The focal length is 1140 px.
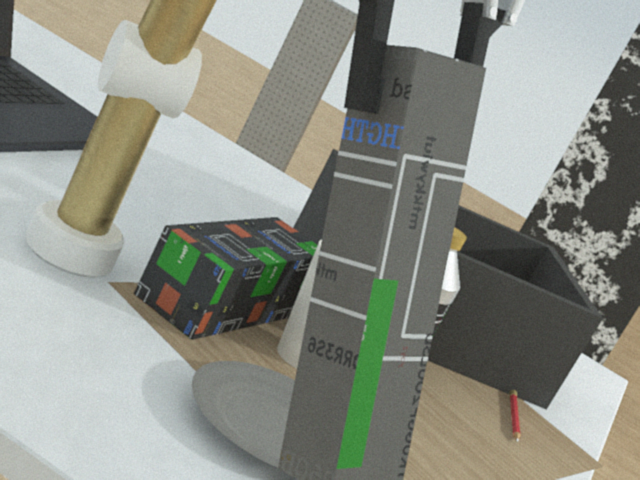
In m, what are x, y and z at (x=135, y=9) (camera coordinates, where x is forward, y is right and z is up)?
(5.748, -0.930, 1.161)

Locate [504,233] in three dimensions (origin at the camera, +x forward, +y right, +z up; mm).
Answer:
(1362, 220, 8)

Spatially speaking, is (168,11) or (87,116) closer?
(168,11)

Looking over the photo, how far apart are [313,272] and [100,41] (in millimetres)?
4046

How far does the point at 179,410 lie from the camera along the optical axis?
2.879 feet

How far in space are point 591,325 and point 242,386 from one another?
0.438 m

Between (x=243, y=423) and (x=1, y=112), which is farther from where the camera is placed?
(x=1, y=112)

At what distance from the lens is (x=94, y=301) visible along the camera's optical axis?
38.38 inches

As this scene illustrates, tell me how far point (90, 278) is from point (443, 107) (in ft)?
1.921

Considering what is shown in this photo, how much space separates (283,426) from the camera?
36.29 inches

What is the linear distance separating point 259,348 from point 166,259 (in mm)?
121

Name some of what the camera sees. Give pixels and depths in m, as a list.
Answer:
- pencil (514, 414): 1.164 m

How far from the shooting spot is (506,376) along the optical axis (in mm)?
1219

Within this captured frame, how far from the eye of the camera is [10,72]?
4.535 feet

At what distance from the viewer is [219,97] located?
4.942 metres

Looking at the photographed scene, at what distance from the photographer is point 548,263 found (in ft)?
4.442

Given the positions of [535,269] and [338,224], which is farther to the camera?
[535,269]

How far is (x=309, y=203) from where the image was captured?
132.0 centimetres
